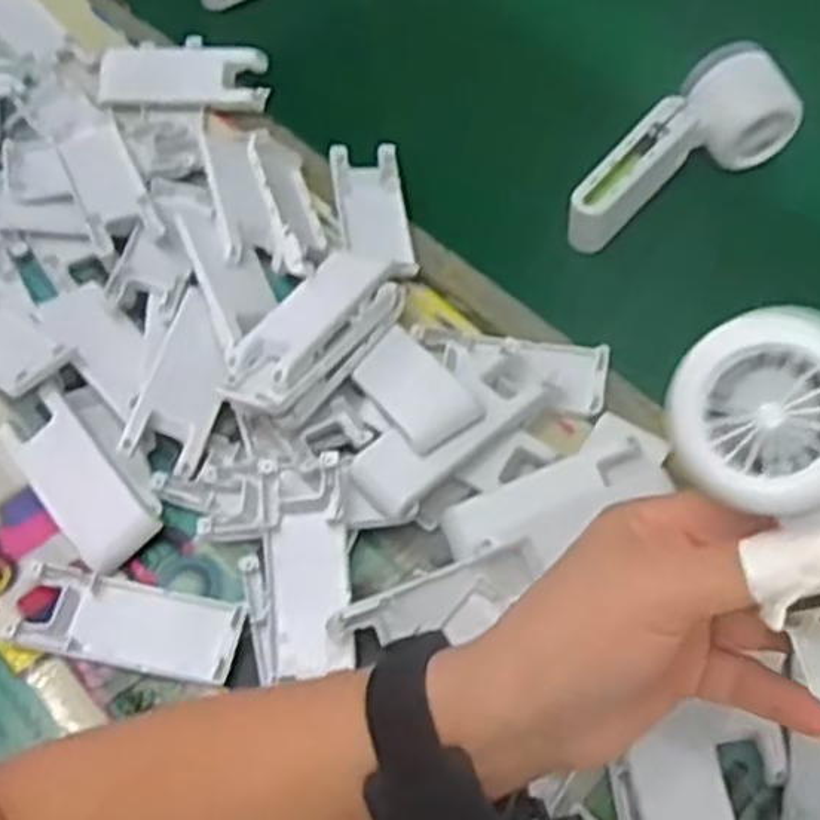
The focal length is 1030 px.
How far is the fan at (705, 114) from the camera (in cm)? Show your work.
Edge pixels: (577, 252), (775, 60)
Physical size ≈ 16.3 cm
Size in the image = √((775 − 577)² + (252 − 60)²) = 276 px
Distance = focal length × physical size ÷ size in the image = 1030 × 16.3 ÷ 276 = 60.8 cm
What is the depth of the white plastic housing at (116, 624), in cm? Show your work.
Edge pixels: (17, 624), (229, 670)
Physical size ≈ 10.1 cm
Size in the image = √((229 − 17)² + (670 − 624)²) = 217 px
Distance = focal length × physical size ÷ size in the image = 1030 × 10.1 ÷ 217 = 47.9 cm
